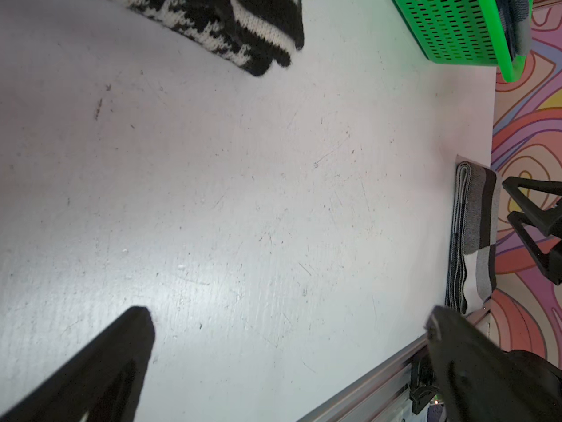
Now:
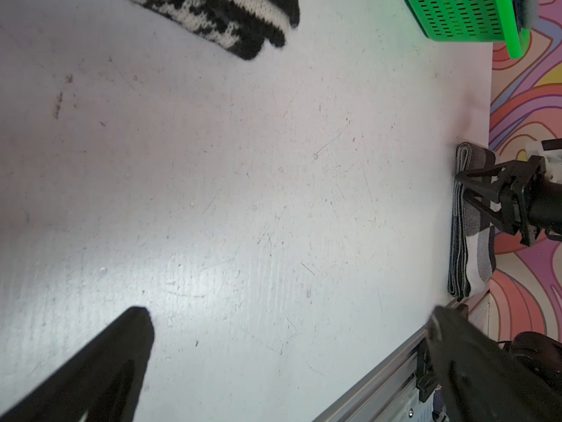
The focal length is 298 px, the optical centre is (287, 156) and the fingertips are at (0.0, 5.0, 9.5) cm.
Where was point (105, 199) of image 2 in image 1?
[130, 190]
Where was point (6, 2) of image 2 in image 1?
[65, 24]
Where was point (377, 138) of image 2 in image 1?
[375, 151]
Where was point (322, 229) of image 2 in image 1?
[320, 233]
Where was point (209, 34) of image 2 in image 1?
[225, 54]
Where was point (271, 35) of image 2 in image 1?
[278, 56]
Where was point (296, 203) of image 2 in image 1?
[296, 207]
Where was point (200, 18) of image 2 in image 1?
[218, 40]
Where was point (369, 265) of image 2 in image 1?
[364, 272]
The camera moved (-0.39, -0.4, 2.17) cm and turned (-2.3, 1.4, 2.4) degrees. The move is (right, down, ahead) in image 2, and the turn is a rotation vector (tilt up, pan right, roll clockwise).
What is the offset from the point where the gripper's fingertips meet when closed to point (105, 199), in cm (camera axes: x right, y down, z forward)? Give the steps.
Same point in image 1: (130, 190)
Lens distortion: small
With the camera's turn undone = (130, 190) rotated by (2.3, -1.4, -2.4) degrees = (123, 185)
Parallax in x = 123 - 105 = 18 px
Pixels from centre = 123 - 287 = -164 px
Depth = (focal length * move right - pixels from centre * move ahead) / parallax = (298 * (-0.39) - (-164) * 2.17) / 18 = (-116.22 - (-355.88)) / 18 = 239.66 / 18 = 13.3 cm
Right of the camera = (x - centre x) * depth / focal length = (105 - 287) * 13.3 / 298 = -8.1 cm
Down from the camera = (y - centre y) * depth / focal length = (199 - 156) * 13.3 / 298 = 1.9 cm
From the fingertips = (right, down, depth) - fingertips = (-8.1, 1.9, 13.3) - (0.0, 5.0, 9.5) = (-8.1, -3.1, 3.8) cm
Between the fingers? no
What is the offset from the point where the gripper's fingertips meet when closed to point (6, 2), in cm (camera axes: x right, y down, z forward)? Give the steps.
Same point in image 1: (65, 24)
Lens distortion: small
With the camera's turn undone = (65, 24) rotated by (2.3, -1.4, -2.4) degrees = (43, 17)
Parallax in x = 43 - 6 = 37 px
Pixels from centre = 43 - 287 = -244 px
Depth = (focal length * move right - pixels from centre * move ahead) / parallax = (298 * (-0.39) - (-244) * 2.17) / 37 = (-116.22 - (-529.48)) / 37 = 413.26 / 37 = 11.2 cm
Right of the camera ~ -10.6 cm
Down from the camera ~ -5.4 cm
From the fingertips = (right, down, depth) - fingertips = (-10.6, -5.4, 11.2) - (0.0, 5.0, 9.5) = (-10.6, -10.4, 1.7) cm
Between the fingers? no
